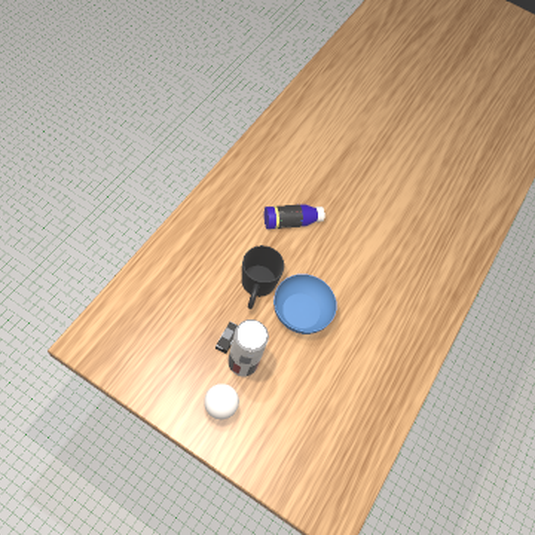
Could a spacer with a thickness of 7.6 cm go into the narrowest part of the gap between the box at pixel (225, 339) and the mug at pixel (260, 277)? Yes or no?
no
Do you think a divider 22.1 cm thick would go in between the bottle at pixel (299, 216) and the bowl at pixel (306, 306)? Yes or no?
no
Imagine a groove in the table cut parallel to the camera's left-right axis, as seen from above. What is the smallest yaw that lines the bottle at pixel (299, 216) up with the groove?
10 deg
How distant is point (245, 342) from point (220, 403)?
11.2 cm
